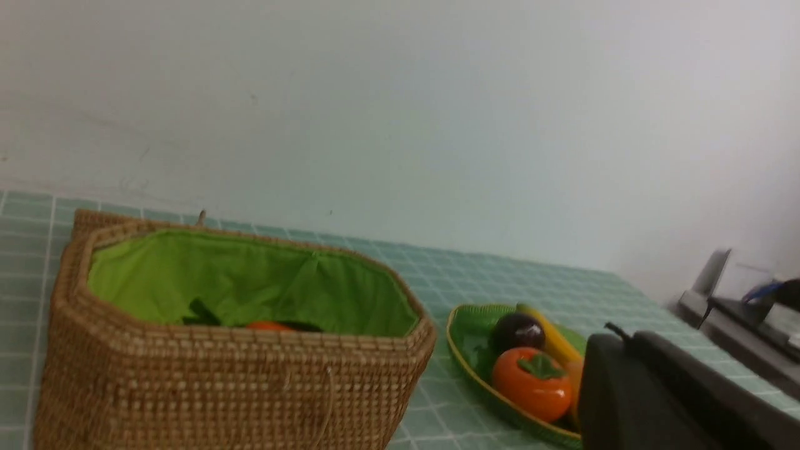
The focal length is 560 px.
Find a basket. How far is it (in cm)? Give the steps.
Position in the image: (237, 387)
Edges: (49, 328), (418, 378)
Size in pixels = sqrt((418 - 49)**2 + (378 - 328)**2) = 372 px
Actual size ~ 24.6 cm
Distance from the camera = focal length * actual size / size in pixels = 560 * 24.6 / 372 = 37.0 cm
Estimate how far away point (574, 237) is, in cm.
114.6
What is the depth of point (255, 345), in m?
0.358
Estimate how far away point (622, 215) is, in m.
1.169
